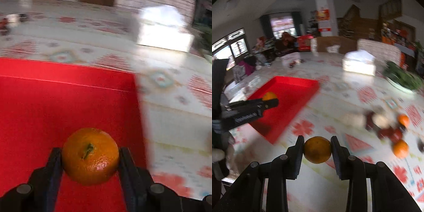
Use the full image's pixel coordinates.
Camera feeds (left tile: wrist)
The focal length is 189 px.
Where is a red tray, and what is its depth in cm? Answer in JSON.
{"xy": [18, 118], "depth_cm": 22.1}
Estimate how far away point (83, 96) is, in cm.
25.9
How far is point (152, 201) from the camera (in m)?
0.074
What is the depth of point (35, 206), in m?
0.073
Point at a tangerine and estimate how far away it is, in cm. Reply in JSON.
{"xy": [90, 156], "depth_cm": 10.5}
